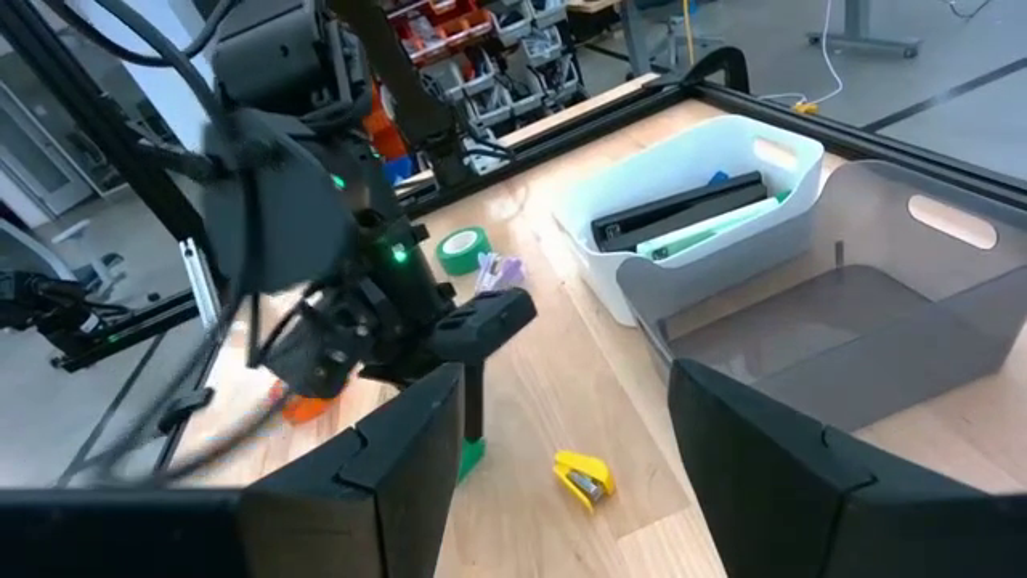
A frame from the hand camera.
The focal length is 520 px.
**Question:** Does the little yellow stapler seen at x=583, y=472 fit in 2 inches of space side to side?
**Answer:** Yep

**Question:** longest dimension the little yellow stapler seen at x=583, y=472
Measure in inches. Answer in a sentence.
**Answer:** Measured along its longest side, the little yellow stapler seen at x=583, y=472 is about 1.4 inches.

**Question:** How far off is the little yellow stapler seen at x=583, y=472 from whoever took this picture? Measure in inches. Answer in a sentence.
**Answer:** Judging by eye, the little yellow stapler seen at x=583, y=472 is 12.3 inches from the camera.

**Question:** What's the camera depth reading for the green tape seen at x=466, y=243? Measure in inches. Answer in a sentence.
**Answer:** The distance between the lens and the green tape seen at x=466, y=243 is 23.1 inches.

